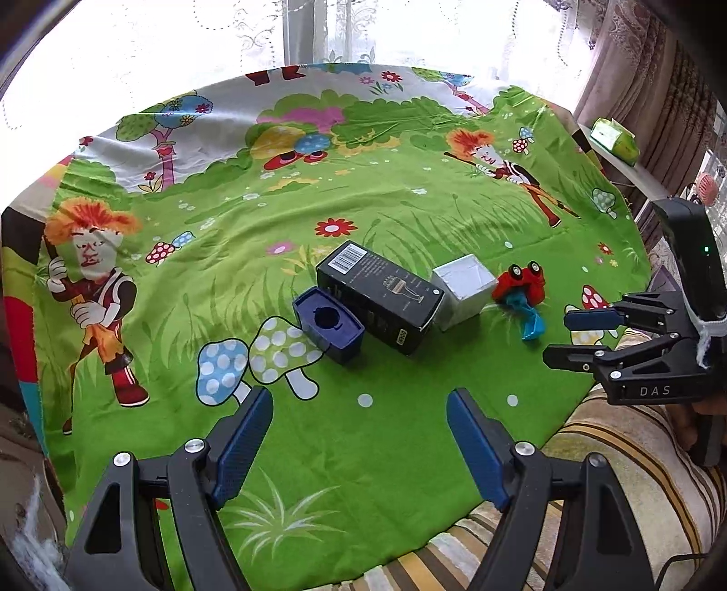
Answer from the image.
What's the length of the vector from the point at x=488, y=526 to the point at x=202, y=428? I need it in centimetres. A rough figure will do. 19 centimetres
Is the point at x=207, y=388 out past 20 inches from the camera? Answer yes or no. no
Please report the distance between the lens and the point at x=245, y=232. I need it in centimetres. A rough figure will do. 27 centimetres
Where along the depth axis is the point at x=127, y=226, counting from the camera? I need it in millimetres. 233 millimetres
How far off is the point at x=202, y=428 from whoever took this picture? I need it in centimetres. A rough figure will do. 16 centimetres
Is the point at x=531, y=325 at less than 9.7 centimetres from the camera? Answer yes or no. no
